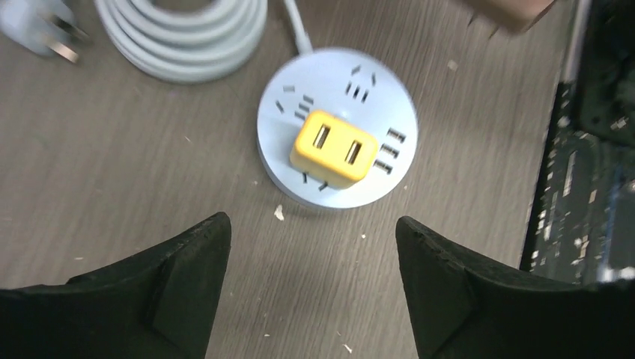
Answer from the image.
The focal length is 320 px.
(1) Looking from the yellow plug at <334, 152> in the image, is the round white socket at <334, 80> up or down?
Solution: Up
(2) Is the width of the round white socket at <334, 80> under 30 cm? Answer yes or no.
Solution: Yes
